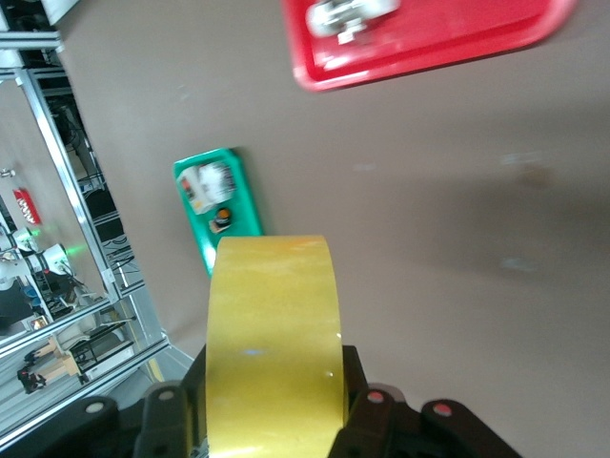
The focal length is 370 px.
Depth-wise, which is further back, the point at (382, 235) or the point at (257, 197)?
the point at (257, 197)

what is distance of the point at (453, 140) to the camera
44.9 cm

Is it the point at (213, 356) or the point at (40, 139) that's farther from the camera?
the point at (40, 139)

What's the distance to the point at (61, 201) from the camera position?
197.3 cm

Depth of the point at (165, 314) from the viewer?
145.2 cm

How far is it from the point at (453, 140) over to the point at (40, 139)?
203.5 cm

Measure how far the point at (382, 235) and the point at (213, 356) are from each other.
46.9 cm

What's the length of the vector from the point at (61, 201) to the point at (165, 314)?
104.6 cm

